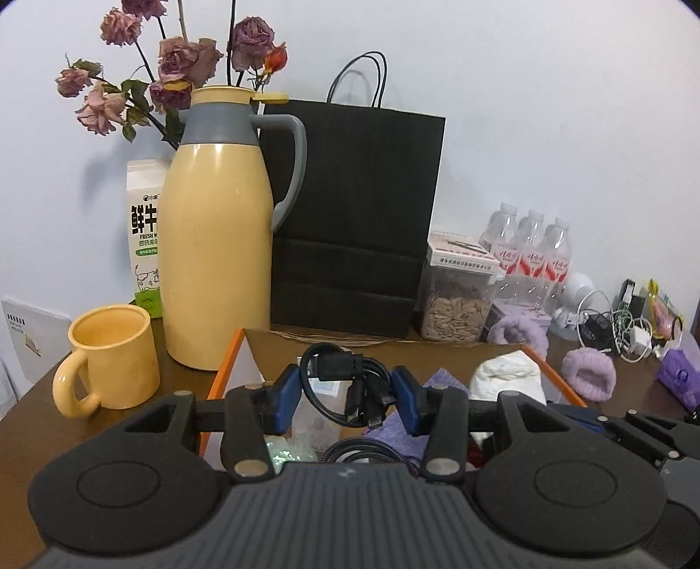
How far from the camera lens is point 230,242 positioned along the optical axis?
1.020 ft

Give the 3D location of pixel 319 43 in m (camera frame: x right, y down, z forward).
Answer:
(-0.048, -0.419, 0.432)

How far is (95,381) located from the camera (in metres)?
0.234

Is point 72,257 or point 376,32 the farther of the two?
point 72,257

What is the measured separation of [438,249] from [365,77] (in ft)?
1.033

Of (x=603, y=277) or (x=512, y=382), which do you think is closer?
(x=512, y=382)

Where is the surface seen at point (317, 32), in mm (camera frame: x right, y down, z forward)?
(-52, -440, 423)

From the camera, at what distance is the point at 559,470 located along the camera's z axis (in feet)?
0.163

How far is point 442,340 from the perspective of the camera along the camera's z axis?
48.3 centimetres

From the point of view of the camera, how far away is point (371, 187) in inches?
16.70

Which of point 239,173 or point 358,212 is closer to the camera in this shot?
point 239,173

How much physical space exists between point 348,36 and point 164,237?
43.9cm

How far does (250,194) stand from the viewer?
31.2 centimetres

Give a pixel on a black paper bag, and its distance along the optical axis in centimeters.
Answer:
[354, 218], 44.1 centimeters

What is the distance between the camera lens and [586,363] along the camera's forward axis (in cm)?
36.0

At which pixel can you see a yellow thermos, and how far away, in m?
(218, 244), 0.305 m

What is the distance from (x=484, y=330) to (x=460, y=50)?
19.15 inches

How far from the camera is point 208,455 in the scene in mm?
174

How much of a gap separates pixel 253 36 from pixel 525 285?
575mm
